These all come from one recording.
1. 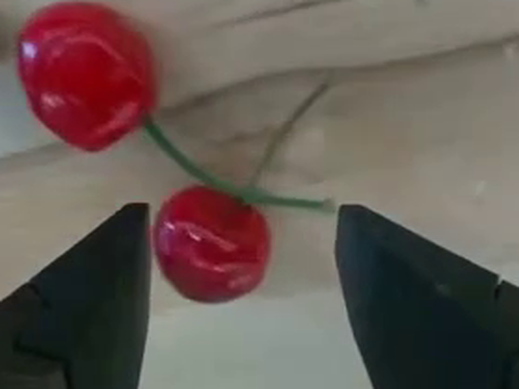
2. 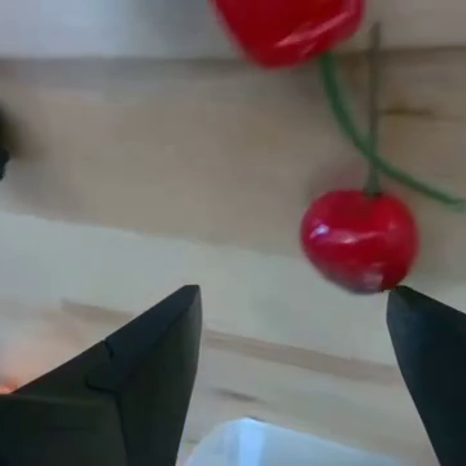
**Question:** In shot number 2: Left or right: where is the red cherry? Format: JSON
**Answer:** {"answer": "right"}

